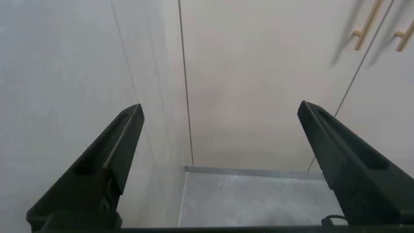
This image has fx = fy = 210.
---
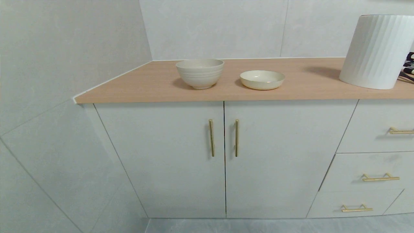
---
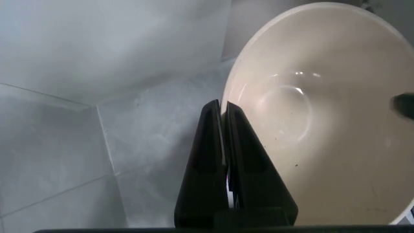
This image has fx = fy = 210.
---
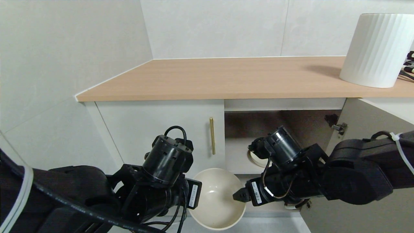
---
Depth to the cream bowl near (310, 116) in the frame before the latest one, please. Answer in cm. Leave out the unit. 17.2
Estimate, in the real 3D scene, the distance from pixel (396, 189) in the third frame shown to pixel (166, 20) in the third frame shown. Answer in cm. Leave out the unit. 31.6
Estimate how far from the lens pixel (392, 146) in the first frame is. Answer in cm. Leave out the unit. 64.2
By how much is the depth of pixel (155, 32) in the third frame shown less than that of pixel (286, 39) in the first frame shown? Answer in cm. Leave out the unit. 8.8
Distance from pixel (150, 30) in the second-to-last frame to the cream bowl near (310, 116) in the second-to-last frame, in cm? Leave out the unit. 26.4
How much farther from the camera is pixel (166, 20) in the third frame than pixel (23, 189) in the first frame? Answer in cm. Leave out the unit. 17.9
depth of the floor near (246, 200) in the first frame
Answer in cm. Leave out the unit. 75.2
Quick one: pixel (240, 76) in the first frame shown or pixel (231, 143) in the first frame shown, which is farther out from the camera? pixel (231, 143) in the first frame shown
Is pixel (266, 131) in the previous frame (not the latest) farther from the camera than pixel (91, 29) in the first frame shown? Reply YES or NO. NO
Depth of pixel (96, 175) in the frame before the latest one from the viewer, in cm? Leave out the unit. 60.0
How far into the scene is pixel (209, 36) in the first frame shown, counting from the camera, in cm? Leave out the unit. 42.2
